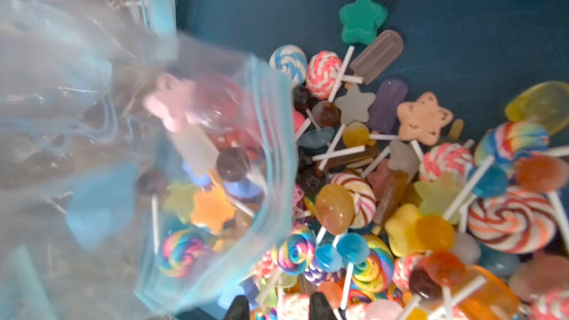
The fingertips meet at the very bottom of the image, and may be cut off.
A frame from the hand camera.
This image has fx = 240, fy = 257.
### Which ways, and how much each, should the gripper shift so its fingertips land on the blue tray seen at <493, 39>? Answer in a sentence.
From the current fingertip position, the blue tray seen at <493, 39> is reached by moving 102 mm right, 89 mm up and 67 mm forward.

